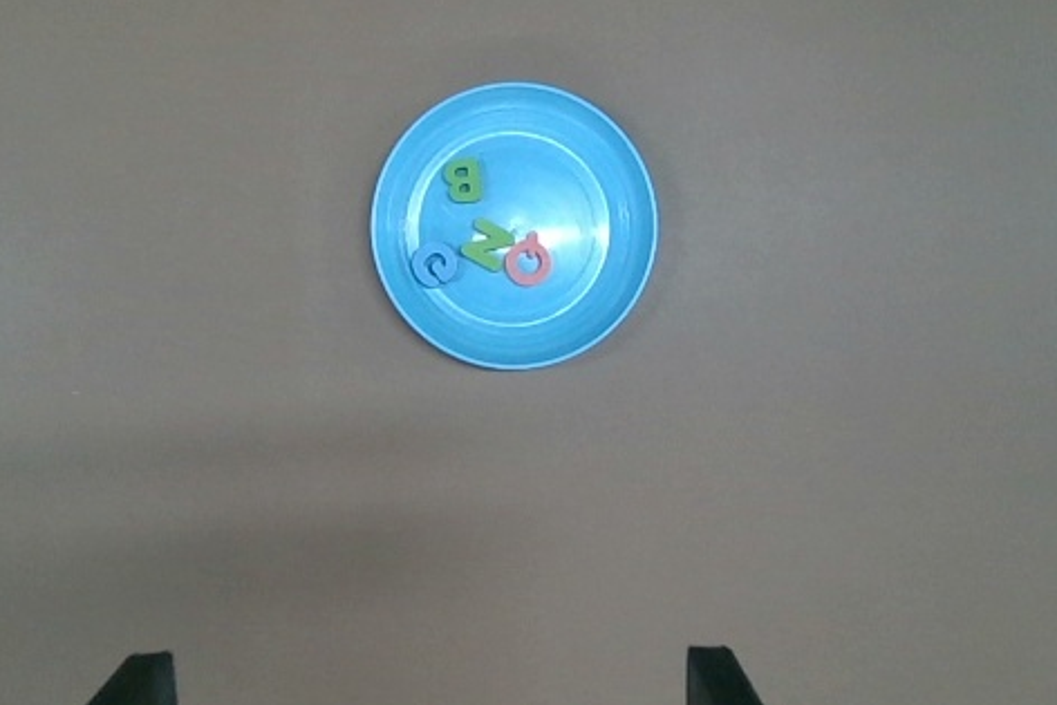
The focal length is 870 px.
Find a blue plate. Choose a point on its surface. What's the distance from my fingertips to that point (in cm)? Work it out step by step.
Where the fingertips would meet: pixel (431, 663), depth ≈ 16.4 cm
Blue plate: pixel (516, 209), depth ≈ 61.7 cm
Ahead = object depth − fingertip depth = 61.7 − 16.4 = 45.3 cm
Right of the fingertips ≈ 3.0 cm
Down from the fingertips ≈ -15.9 cm
Total distance = √(ahead² + right² + down²) = √(45.3² + 3.0² + (-15.9)²) = 48.1 cm
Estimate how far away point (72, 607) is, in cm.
63.2
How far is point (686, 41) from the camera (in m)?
0.620
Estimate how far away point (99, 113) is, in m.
0.618
